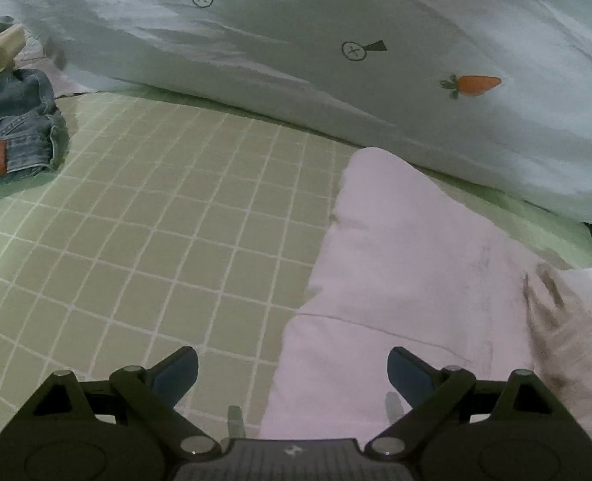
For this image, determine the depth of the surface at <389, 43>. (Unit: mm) 306
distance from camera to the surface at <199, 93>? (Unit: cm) 41.7
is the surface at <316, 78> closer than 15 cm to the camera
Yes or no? No.
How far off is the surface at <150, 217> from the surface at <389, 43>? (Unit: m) 0.306
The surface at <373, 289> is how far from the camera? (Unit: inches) 8.9
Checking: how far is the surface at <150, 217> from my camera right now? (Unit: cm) 28.3
